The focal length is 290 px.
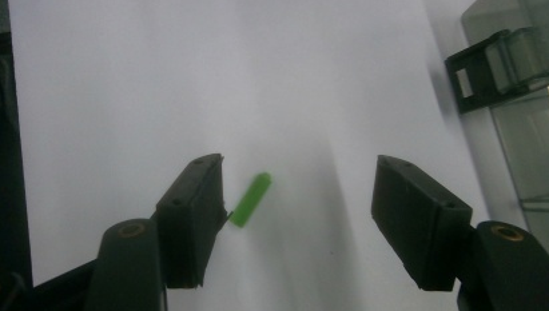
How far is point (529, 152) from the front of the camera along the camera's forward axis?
12.2cm

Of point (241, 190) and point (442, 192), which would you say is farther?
point (241, 190)

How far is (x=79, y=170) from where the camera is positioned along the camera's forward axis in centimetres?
12.6

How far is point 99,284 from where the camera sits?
0.158ft

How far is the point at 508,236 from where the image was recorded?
65 millimetres

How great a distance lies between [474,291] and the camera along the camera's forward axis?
0.062m

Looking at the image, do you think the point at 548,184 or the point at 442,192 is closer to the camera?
the point at 442,192

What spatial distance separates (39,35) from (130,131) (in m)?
0.064

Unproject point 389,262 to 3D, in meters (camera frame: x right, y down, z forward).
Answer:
(0.050, 0.047, 0.127)

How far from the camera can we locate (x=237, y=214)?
0.125 meters

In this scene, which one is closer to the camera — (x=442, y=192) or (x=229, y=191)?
(x=442, y=192)

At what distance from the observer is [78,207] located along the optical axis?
124mm

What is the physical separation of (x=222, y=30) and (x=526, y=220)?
0.543ft

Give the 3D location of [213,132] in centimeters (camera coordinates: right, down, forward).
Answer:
(-2.8, -1.0, 13.1)

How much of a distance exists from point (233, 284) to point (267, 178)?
0.156 feet

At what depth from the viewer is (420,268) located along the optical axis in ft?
0.246

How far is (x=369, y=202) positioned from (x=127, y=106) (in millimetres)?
118

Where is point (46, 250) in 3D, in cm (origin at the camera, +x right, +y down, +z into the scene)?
(-9.7, 4.0, 12.1)

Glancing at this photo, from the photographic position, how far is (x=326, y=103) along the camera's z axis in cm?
13.6

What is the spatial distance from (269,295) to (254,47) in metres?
0.112

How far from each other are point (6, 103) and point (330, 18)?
0.157 meters
